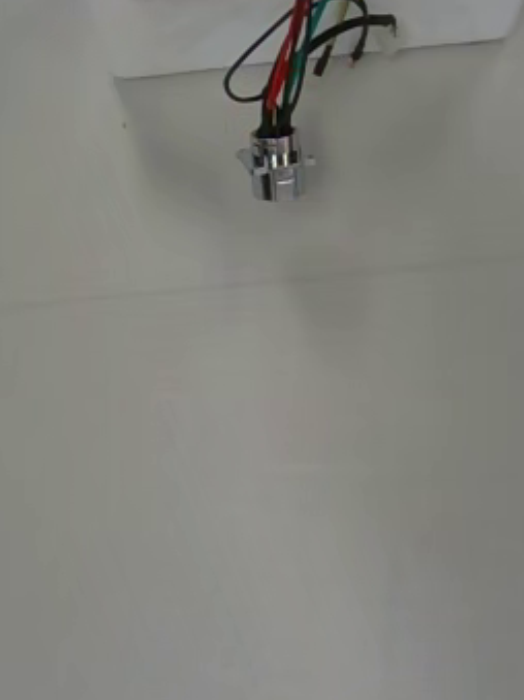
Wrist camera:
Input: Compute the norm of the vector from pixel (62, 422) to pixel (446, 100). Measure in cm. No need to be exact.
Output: 26
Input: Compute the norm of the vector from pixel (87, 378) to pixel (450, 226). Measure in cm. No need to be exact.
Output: 20
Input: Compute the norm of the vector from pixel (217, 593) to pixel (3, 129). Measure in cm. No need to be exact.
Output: 28
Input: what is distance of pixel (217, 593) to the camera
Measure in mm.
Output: 358
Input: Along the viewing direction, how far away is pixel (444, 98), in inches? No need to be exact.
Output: 17
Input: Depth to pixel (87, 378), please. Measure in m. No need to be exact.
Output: 0.39
